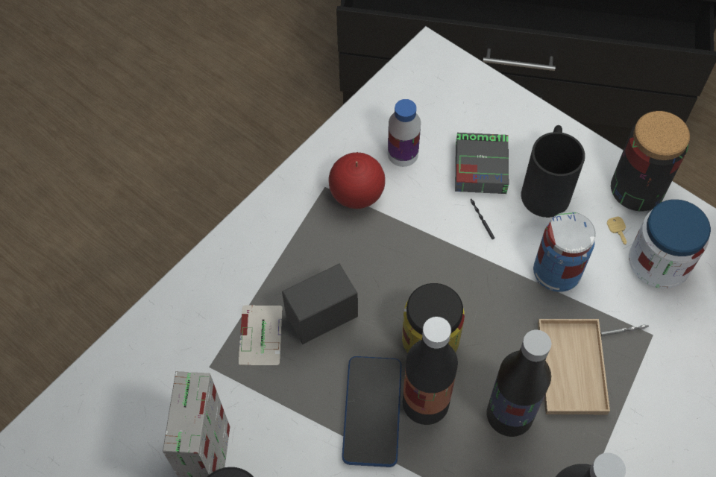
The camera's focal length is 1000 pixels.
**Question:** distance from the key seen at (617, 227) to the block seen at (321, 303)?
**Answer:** roughly 0.44 m

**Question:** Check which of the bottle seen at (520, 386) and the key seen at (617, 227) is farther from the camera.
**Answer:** Farther: the key

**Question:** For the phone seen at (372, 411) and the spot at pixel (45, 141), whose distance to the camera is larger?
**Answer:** My answer is the spot at pixel (45, 141).

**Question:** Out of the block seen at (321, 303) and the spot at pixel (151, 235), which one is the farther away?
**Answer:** The spot at pixel (151, 235) sits farther back.

